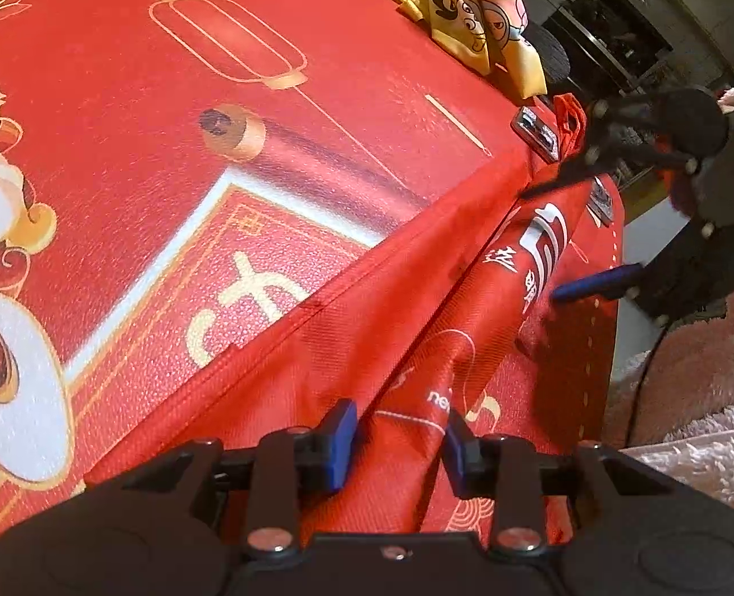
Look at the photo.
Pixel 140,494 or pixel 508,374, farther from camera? Pixel 508,374.
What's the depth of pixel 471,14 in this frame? 411 mm.
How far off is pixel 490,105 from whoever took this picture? 417 mm.
